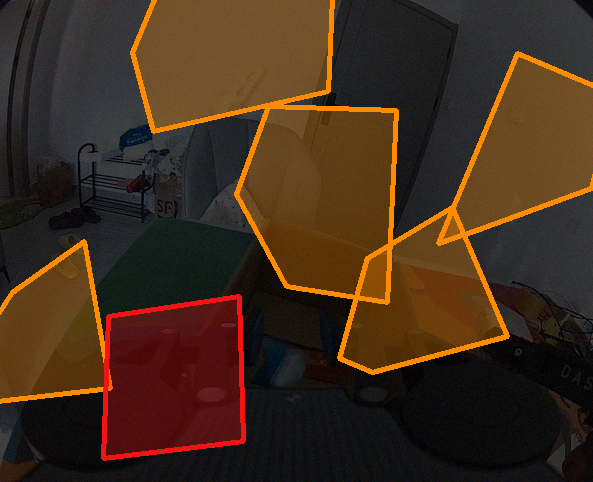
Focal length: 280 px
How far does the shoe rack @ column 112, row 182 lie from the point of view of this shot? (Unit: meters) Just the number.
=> 1.80
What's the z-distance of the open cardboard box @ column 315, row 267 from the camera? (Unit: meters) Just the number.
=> 0.32
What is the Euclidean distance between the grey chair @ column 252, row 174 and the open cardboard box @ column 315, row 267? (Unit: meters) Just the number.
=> 0.64
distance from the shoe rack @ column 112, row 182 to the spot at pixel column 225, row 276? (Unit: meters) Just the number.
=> 2.04
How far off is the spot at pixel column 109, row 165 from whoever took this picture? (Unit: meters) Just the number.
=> 1.73
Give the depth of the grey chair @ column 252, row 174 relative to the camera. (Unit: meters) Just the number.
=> 0.88
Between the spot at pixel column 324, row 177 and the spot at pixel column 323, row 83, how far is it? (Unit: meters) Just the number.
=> 0.67
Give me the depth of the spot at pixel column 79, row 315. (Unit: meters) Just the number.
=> 0.23
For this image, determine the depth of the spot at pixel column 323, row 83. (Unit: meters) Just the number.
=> 1.58
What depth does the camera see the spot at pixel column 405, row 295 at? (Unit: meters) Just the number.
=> 0.25
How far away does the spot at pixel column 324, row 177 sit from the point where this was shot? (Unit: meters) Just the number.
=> 1.91
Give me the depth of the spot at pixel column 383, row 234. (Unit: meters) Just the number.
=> 2.15
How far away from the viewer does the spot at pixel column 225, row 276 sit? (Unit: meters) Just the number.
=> 0.37
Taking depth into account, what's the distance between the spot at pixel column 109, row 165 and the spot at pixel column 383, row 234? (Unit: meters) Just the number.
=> 2.26
